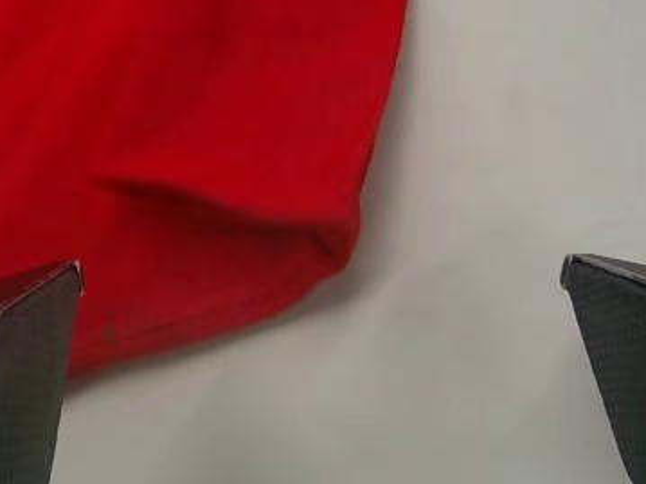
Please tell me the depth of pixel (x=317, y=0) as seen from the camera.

Looks like 0.148 meters.

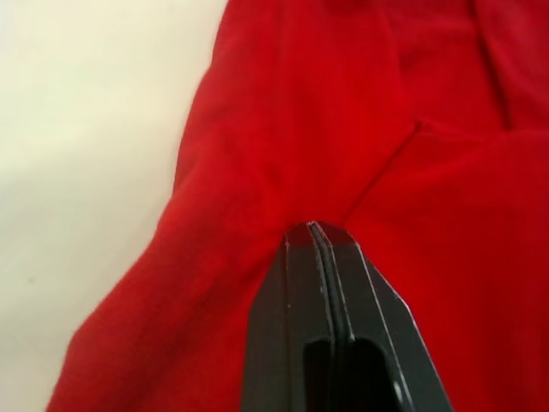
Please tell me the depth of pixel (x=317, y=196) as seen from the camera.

Looks like 0.100 meters.

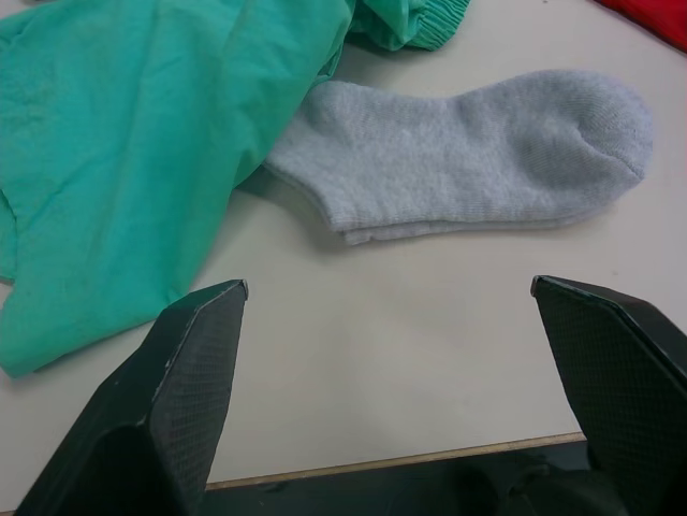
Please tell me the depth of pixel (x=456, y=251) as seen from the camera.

Looks like 0.184 meters.

